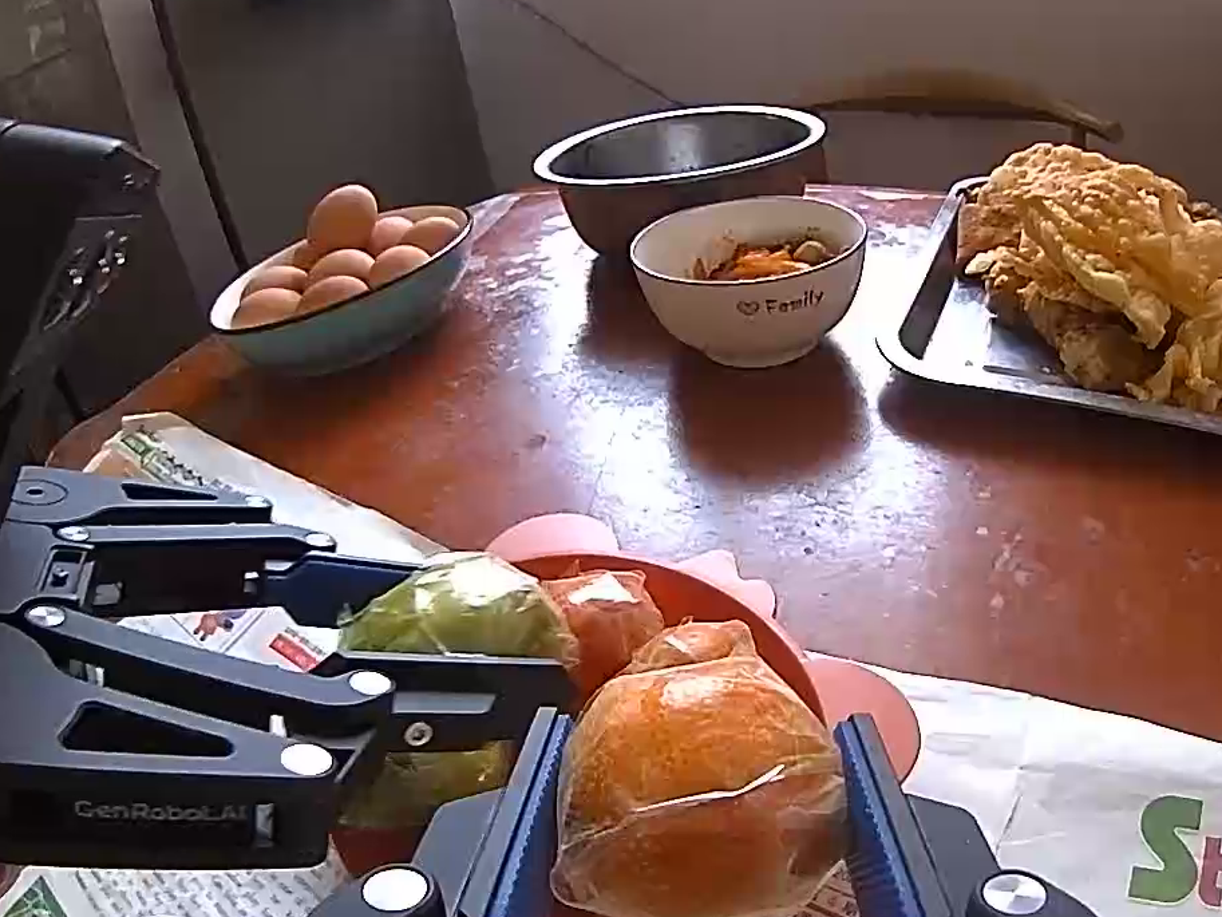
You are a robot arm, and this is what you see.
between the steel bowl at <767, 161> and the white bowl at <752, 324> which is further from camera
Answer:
The steel bowl
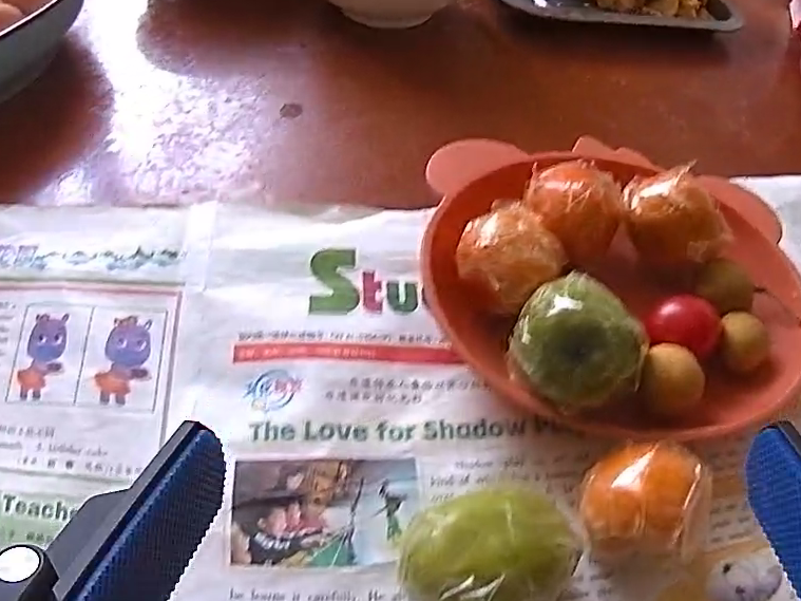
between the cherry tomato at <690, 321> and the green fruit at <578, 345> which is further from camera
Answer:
The cherry tomato
